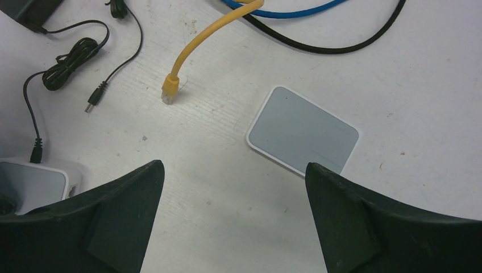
If a marble started at the thin black plug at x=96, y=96 and rolled straight toward the left edge of the photo, would it cross the photo's centre line? No
With y pointing up, when moving the mouse from the thin black plug to the black adapter, is the vertical offset negative or positive? Positive
To centre the thin black plug in the photo, should the thin black plug be slid right or left, as seen from the camera? Right
If the photo were flipped horizontally, which side would the black adapter be on, right or left? Right
If each half of the frame held a separate inventory, which half's inventory, right or left, would contain the black adapter? Left
